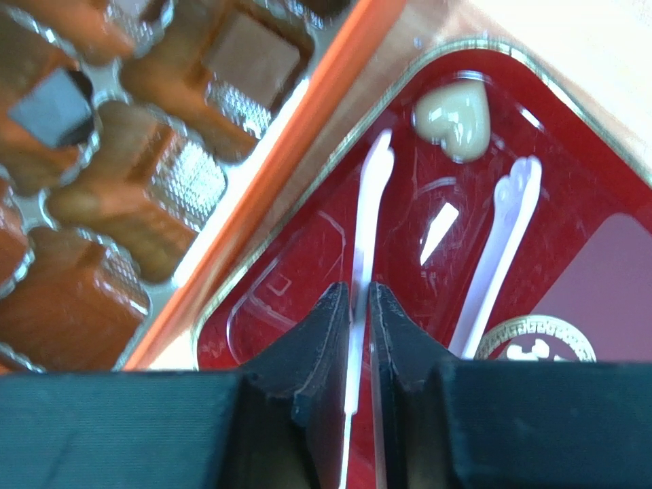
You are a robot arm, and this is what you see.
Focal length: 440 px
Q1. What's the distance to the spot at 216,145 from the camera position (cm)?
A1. about 13.1 centimetres

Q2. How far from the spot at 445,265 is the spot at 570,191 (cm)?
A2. about 5.5 centimetres

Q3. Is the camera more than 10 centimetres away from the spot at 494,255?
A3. yes

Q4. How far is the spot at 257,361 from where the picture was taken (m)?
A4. about 0.083 metres

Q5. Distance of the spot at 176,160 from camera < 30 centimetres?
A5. yes

